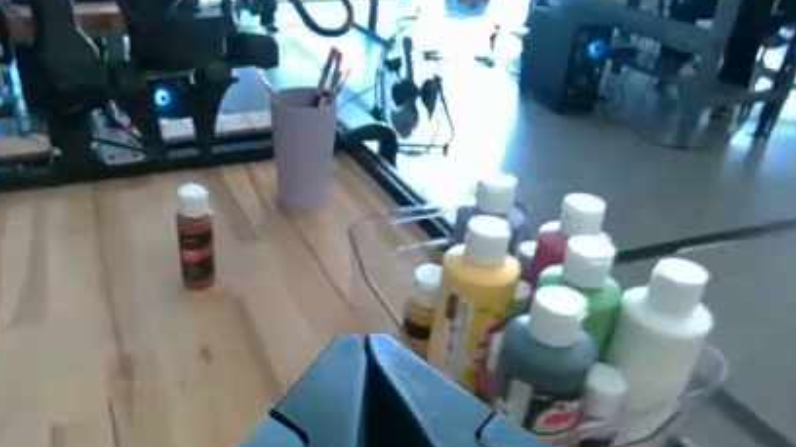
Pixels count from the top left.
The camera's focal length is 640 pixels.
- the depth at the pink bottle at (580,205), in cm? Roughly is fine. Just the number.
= 42
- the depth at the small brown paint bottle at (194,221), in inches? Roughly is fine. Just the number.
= 23
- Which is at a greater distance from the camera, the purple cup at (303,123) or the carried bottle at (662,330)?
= purple cup
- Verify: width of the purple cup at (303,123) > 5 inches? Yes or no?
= No
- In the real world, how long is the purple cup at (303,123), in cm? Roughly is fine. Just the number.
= 14
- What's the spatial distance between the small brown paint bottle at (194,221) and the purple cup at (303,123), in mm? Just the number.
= 188
